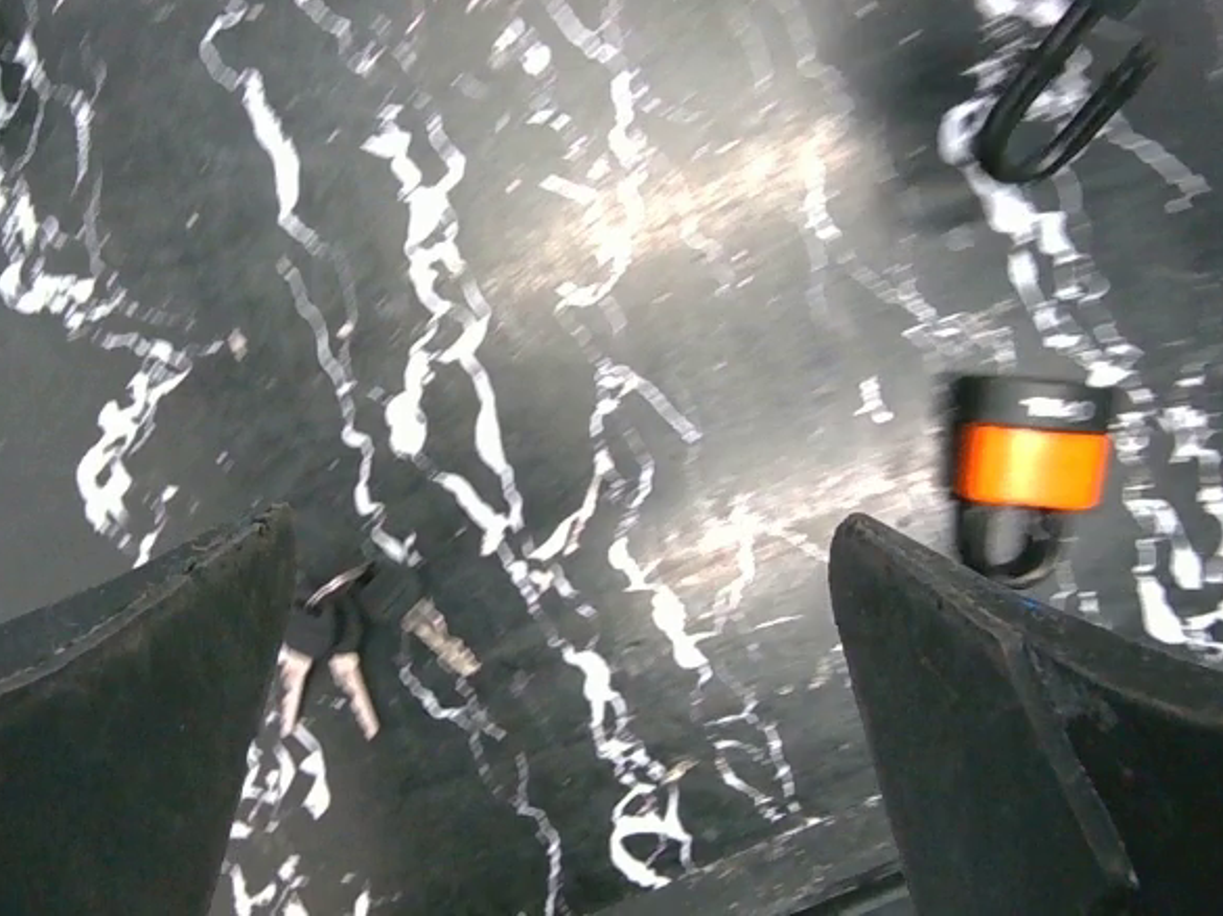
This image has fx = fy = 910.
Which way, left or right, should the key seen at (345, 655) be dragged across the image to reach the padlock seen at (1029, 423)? right
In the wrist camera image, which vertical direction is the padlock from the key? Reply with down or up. up
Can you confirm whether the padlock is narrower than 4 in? yep
